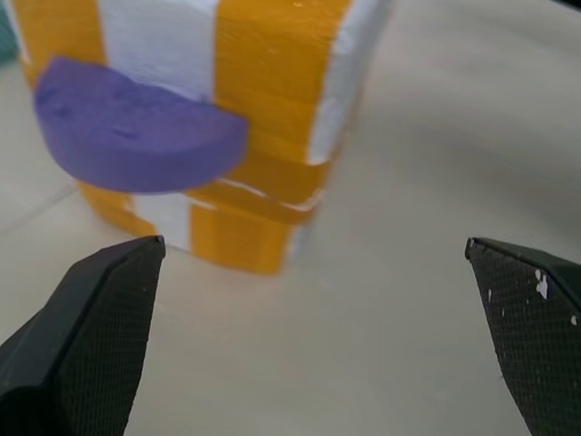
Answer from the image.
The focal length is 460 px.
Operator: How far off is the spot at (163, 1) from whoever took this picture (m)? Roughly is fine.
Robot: Somewhere near 0.17 m.
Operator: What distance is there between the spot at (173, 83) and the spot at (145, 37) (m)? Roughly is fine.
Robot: Best guess: 0.02 m.
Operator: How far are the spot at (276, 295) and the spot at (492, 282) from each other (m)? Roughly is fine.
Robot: Straight line: 0.22 m.
